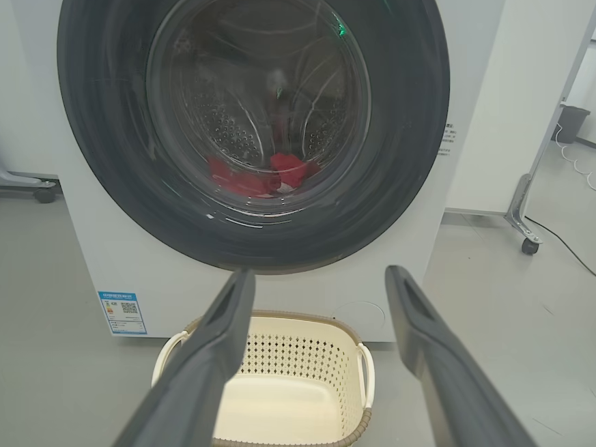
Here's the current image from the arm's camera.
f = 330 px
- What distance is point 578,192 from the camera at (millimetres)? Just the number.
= 1617
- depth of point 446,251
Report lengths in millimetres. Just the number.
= 1037
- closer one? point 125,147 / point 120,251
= point 125,147
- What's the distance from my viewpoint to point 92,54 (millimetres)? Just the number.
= 377
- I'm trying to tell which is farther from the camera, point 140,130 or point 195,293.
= point 195,293
